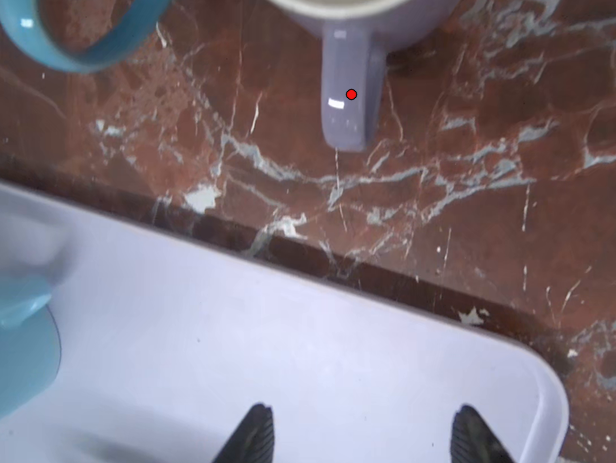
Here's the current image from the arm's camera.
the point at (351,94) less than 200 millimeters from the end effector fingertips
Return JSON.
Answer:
{"answer": true}
